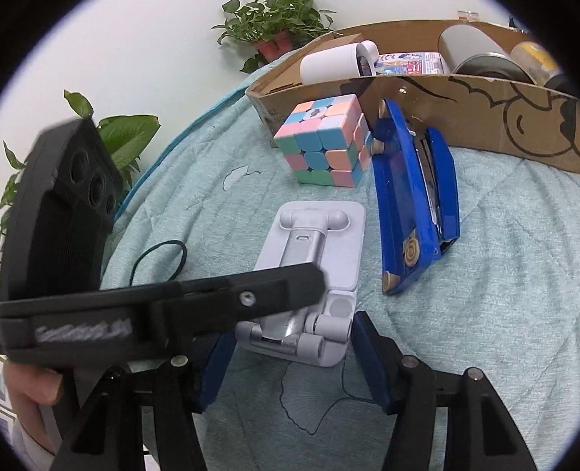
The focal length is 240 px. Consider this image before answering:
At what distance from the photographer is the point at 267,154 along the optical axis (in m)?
0.260

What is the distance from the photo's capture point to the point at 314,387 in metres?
0.098

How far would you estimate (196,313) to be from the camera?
0.065 metres

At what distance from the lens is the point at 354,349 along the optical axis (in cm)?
10.0

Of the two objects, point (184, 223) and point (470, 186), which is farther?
point (184, 223)

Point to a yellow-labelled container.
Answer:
[538,59]

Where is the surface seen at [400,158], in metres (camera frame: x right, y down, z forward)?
(0.060, -0.043, 0.114)

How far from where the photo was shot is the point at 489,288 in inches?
3.39

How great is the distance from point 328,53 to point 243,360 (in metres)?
0.242

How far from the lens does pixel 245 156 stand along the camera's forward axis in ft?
0.936

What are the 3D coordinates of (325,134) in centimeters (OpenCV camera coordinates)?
(2.2, -6.4, 13.8)

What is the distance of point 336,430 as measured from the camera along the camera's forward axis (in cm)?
7.9

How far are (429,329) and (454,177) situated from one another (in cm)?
9.2

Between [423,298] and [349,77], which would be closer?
[423,298]

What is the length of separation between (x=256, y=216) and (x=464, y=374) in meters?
0.180

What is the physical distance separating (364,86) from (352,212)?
96 mm

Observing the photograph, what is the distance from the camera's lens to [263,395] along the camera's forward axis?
10.4 cm

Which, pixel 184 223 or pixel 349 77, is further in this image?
pixel 184 223
